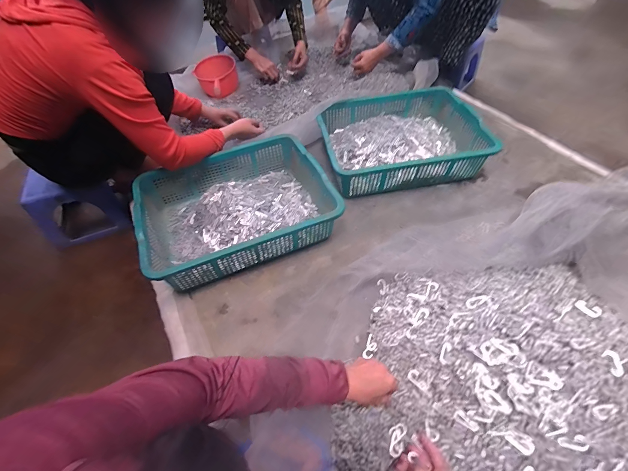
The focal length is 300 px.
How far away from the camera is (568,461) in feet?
1.483

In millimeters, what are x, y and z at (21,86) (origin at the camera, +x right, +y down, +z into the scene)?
(-665, -340, 669)

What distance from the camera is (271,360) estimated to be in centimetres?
43.7

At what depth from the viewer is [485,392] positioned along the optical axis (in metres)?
0.507

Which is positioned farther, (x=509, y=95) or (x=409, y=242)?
(x=509, y=95)

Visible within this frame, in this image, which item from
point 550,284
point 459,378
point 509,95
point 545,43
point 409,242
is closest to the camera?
point 459,378

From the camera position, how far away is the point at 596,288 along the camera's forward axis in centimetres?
60.8

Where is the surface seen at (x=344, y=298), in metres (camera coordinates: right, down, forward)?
(0.068, 0.145, 0.693)

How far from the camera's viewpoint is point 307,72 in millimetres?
1442

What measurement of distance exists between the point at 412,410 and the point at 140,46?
1006 millimetres

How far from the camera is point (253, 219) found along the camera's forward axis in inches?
31.16

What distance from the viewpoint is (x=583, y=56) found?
1678mm

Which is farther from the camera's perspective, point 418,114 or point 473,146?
point 418,114

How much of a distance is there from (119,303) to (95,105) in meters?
0.553

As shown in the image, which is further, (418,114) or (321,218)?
(418,114)

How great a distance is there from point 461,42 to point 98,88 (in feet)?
3.845

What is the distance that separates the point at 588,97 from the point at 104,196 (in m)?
2.136

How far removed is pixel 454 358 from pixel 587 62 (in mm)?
1999

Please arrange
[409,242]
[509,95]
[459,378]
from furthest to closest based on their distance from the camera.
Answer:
1. [509,95]
2. [409,242]
3. [459,378]

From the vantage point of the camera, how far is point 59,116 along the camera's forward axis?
0.667 m

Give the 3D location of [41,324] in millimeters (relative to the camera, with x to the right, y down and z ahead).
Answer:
(-764, 250, 825)

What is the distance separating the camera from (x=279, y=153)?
0.965 metres

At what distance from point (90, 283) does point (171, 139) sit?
1.662 ft
